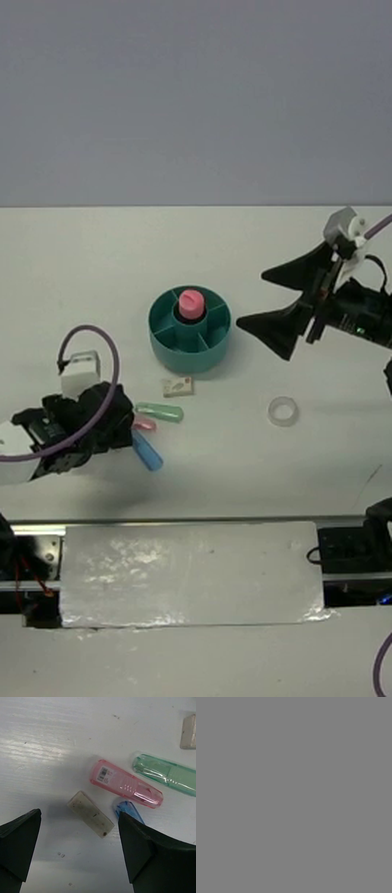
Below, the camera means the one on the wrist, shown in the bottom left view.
[INFO] distance between the pink capsule at pixel (125, 783) and point (167, 841): 3.6 inches.
[INFO] z offset the pink capsule at pixel (125, 783) from point (167, 841): 3.3 inches.
[INFO] depth to point (119, 740): 6.6 inches.
[INFO] the green capsule at pixel (170, 775) z-depth: 6.8 inches.
[INFO] viewer distance to point (107, 730): 6.5 inches.
[INFO] lens-to-point (106, 798) distance: 6.9 inches.
[INFO] depth at the beige eraser at pixel (90, 813): 6.5 inches.
